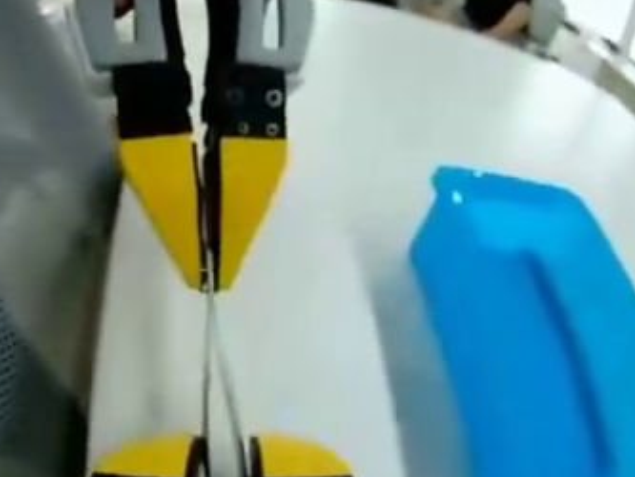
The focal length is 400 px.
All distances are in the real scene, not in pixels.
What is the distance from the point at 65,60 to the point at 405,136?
9.85 inches

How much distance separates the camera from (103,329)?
14.7 cm

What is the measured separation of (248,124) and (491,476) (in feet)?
0.52

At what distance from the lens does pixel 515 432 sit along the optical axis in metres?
0.12

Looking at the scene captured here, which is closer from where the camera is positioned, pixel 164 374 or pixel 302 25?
pixel 302 25

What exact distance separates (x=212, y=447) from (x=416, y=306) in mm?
119

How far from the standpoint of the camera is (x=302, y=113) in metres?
0.30

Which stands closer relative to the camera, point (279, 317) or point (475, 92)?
point (279, 317)

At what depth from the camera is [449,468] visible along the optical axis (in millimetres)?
146

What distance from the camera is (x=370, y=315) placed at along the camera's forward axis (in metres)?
0.19

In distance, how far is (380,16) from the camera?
59.3 centimetres

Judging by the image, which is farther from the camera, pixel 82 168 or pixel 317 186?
pixel 317 186

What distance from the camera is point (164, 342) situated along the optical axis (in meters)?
0.15

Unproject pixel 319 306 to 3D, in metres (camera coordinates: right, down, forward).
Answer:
(0.001, 0.031, 0.185)

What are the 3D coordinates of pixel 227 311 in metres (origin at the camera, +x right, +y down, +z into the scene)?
(-0.038, 0.032, 0.170)

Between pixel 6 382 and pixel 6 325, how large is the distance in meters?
0.03

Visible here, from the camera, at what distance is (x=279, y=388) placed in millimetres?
153

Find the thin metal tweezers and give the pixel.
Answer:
(208, 382)
